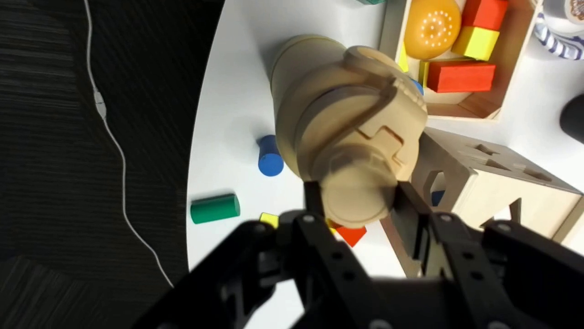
I want to know how far the tall beige cylindrical bottle near (315, 101) is from the white table near (232, 91).
=> 9.4 inches
How far off is the tall beige cylindrical bottle near (315, 101) from whoever took this picture?
=> 7.5 inches
At what distance from the camera does the white table near (232, 91) appear?
=> 16.1 inches
From this vantage point, how far off is pixel (531, 85)?
=> 16.7 inches
Is pixel (60, 53) nearer to the camera than pixel (328, 188), or the other way round?
=> pixel (328, 188)
